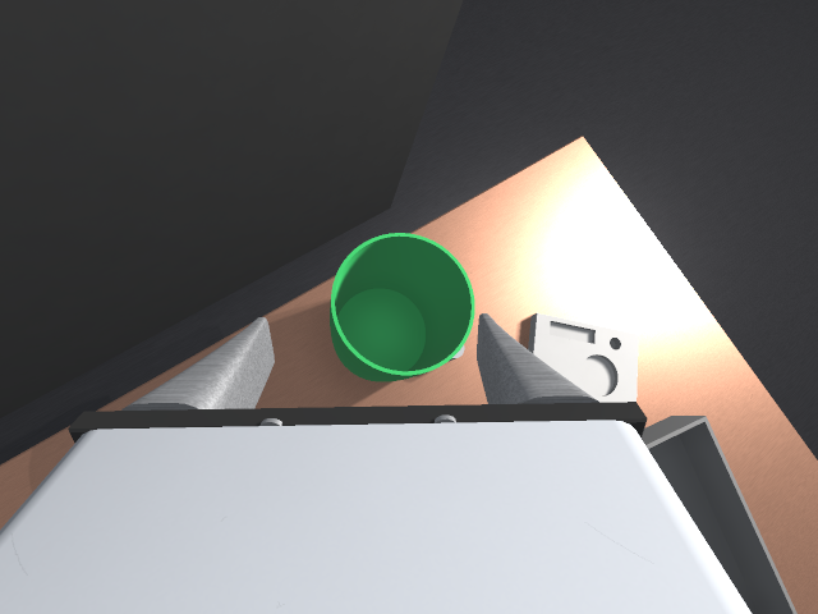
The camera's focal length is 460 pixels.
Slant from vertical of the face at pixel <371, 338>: 90 deg
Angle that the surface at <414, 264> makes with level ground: 89 deg
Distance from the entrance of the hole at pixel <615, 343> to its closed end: 11 millimetres
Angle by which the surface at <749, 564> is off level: 90 deg
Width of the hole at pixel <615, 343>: 14 millimetres
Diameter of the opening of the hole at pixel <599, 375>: 47 millimetres
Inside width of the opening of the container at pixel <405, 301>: 107 millimetres
